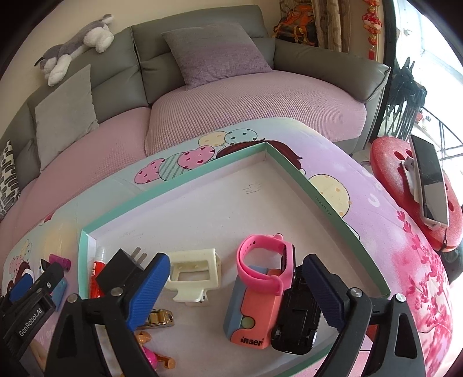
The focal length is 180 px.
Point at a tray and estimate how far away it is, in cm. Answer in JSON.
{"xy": [251, 190], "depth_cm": 21.7}
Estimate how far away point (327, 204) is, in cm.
16.4
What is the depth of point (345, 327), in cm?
4.6
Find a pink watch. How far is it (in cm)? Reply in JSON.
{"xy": [262, 283], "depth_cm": 11.7}
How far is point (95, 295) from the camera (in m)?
0.136
